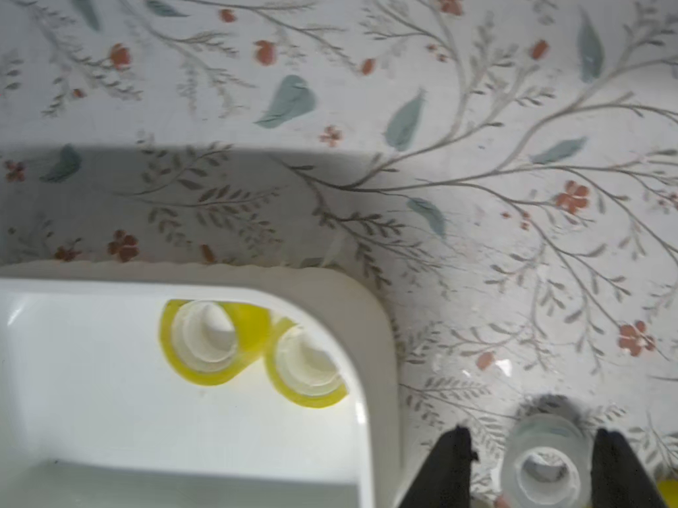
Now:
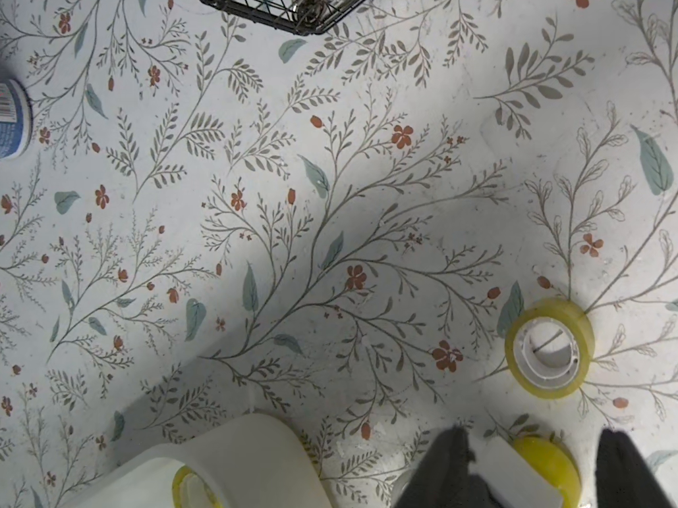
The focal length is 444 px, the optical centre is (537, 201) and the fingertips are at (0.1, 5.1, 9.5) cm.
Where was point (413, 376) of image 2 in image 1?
[582, 336]
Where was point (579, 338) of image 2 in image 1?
out of view
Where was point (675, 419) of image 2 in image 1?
out of view
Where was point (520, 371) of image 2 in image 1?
out of view
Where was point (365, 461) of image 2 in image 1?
[464, 389]
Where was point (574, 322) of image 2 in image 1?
out of view
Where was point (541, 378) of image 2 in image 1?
out of view
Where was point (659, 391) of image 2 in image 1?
out of view
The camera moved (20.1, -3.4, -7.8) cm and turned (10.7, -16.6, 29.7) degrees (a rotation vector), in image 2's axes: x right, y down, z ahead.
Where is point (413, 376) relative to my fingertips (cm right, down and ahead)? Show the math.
Same point in image 1: (582, 336)
Lens distortion: small
Corrected for the turn = (582, 336) rotated by (-10.7, 16.6, -29.7) degrees = (822, 364)
Disparity in x = 822 − 413 = 409 px
Pixels from centre = 822 − 537 = 285 px
Depth = (focal length × move right − pixels from centre × move ahead) ÷ disparity = (444 × 20.1 − 285 × (-7.8)) ÷ 409 = (8924.4 − (-2223)) ÷ 409 = 11147.4 ÷ 409 = 27.3 cm
Right of the camera ≈ -7.7 cm
Down from the camera ≈ 10.1 cm
Offset = (right, down, depth) − fingertips = (-7.7, 10.1, 27.3) − (0.1, 5.1, 9.5) = (-7.8, 5.0, 17.8) cm
If I closed now, would that point be between the fingertips? no
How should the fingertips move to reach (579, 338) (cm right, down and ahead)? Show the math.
Same point in image 1: out of view, so can't triangulate
Depth ≈ 22.2 cm
Right of the camera ≈ 2.1 cm
Down from the camera ≈ 6.4 cm
Offset = (right, down, depth) − fingertips = (2.1, 6.4, 22.2) − (0.1, 5.1, 9.5) = (2.0, 1.3, 12.7) cm
If I closed now, would that point be between the fingertips? no
